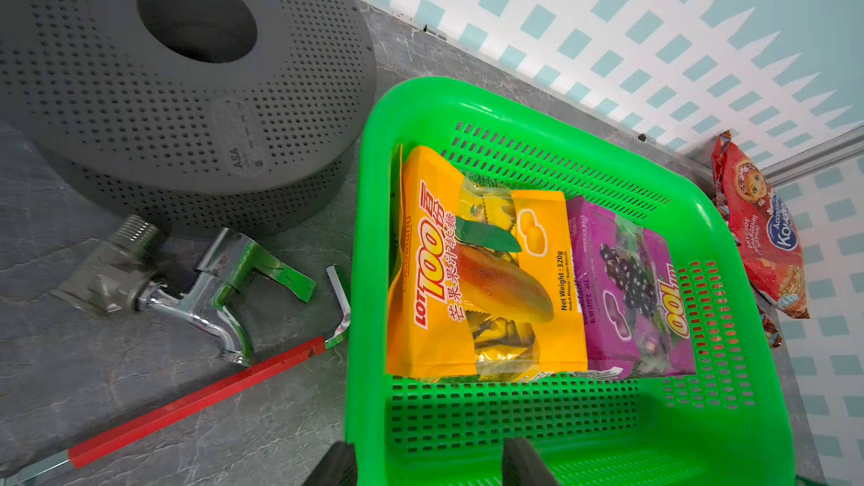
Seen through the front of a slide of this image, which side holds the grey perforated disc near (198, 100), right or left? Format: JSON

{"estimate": "left"}

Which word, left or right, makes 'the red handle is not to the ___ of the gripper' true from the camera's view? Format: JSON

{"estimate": "right"}

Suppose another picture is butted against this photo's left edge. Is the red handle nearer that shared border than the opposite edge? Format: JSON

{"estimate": "yes"}

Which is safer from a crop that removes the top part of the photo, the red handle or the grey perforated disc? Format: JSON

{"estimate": "the red handle"}

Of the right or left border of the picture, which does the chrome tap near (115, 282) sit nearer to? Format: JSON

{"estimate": "left"}

